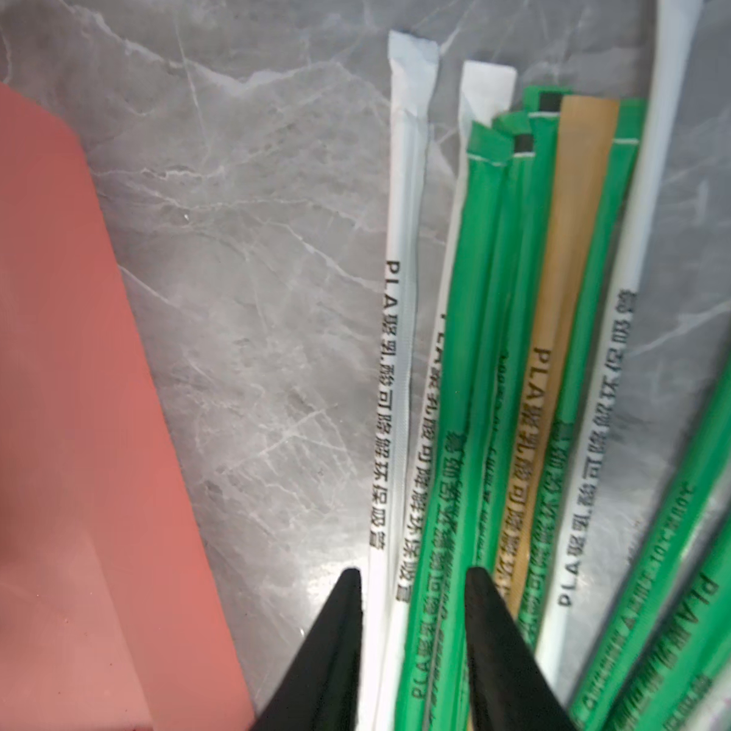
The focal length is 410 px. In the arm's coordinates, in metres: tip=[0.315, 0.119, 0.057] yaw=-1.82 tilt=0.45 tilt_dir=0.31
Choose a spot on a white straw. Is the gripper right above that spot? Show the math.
White straw: at (411, 52)
Where the gripper would land: (446, 516)
Gap right in the picture ~ -0.013 m
Gap up in the picture ~ 0.135 m
Picture right, in the arm's axes = (cos(yaw), sin(yaw)) = (cos(-1.82), sin(-1.82)) = (-0.247, -0.969)
Picture up, in the arm's axes = (-sin(yaw), cos(yaw)) = (0.969, -0.247)
Move = gap right * picture right + gap up * picture up = -0.013 * (-0.247, -0.969) + 0.135 * (0.969, -0.247) = (0.134, -0.021) m
Target = tip + move = (0.315, 0.119) + (0.134, -0.021) = (0.449, 0.098) m
Distance to move = sqrt(0.134**2 + (-0.021)**2) = 0.136 m
Lined up (within 0.02 m)? 0.136 >= 0.02, so no
